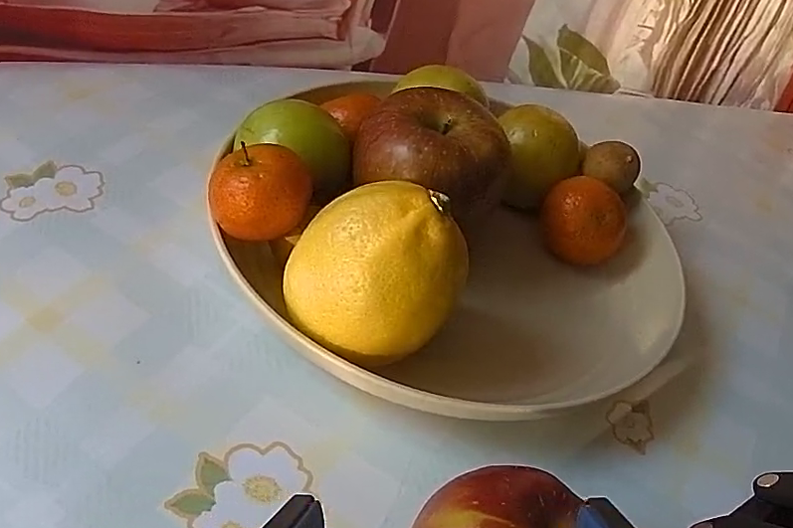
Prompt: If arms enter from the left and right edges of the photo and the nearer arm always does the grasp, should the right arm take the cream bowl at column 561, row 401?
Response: Yes

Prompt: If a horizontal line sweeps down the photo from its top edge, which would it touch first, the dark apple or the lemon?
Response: The dark apple

